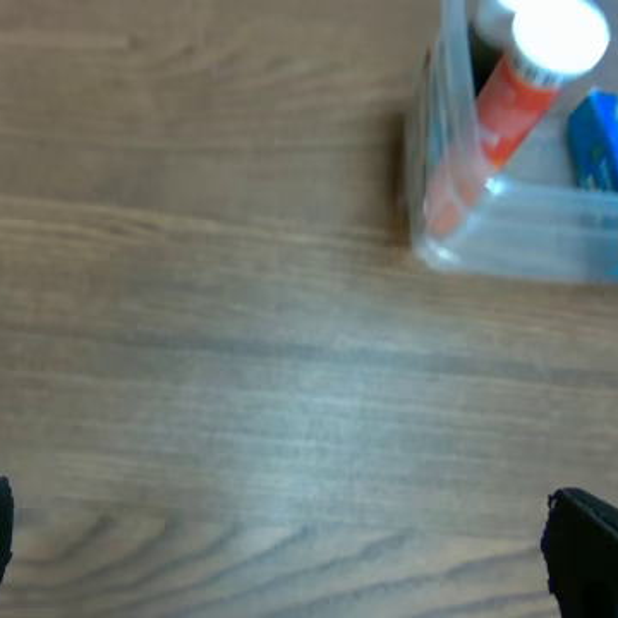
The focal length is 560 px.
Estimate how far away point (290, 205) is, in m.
0.323
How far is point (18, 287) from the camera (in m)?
0.289
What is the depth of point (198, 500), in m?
0.265
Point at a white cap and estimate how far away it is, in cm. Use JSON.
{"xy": [558, 28], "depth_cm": 20.1}
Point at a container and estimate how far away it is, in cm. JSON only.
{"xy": [508, 224], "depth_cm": 25.4}
